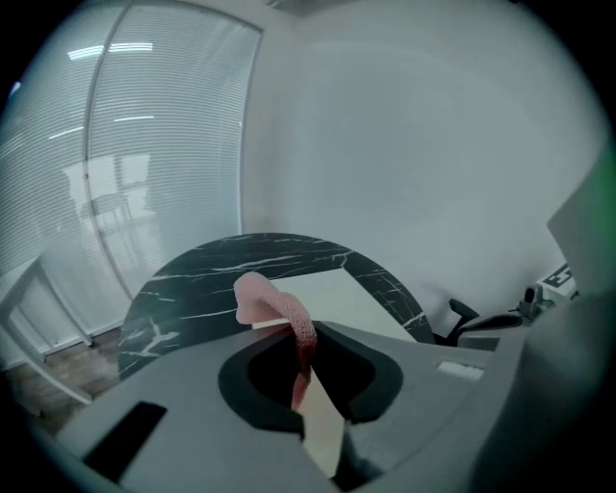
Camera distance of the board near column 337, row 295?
29 cm from the camera.
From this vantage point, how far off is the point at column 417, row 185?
Looks like 58 cm.
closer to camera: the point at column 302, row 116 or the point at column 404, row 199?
Looks like the point at column 404, row 199.
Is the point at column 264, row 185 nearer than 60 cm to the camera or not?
no
